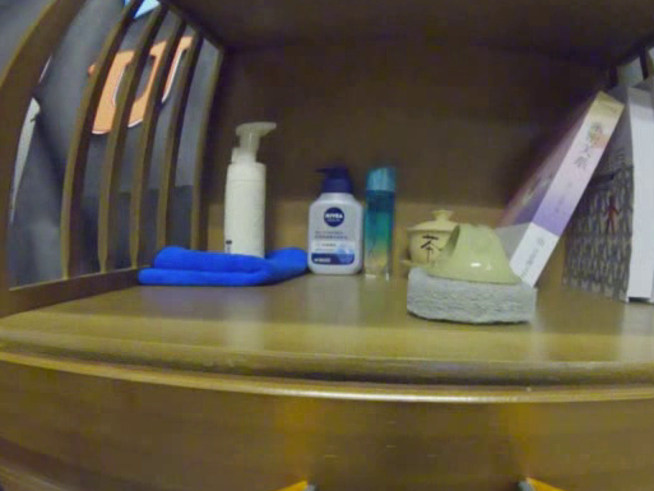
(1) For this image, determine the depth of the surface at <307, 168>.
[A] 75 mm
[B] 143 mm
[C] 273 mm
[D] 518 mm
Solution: [D]
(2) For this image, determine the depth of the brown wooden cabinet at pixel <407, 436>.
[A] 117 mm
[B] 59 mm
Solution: [A]
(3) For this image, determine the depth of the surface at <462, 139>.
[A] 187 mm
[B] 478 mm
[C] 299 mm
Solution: [B]
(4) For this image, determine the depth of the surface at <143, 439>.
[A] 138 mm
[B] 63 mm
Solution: [A]
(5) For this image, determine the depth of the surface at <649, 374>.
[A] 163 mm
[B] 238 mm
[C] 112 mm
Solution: [C]
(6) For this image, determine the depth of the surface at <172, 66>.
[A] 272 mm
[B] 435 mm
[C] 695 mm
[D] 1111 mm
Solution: [B]
